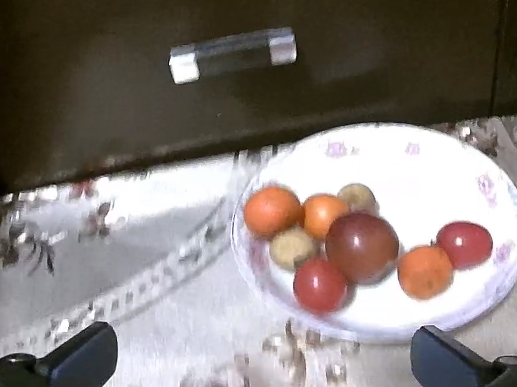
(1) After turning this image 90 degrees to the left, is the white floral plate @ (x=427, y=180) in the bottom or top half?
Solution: top
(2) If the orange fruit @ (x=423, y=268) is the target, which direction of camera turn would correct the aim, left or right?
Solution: right
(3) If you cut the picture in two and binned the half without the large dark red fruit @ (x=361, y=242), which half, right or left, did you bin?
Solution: left
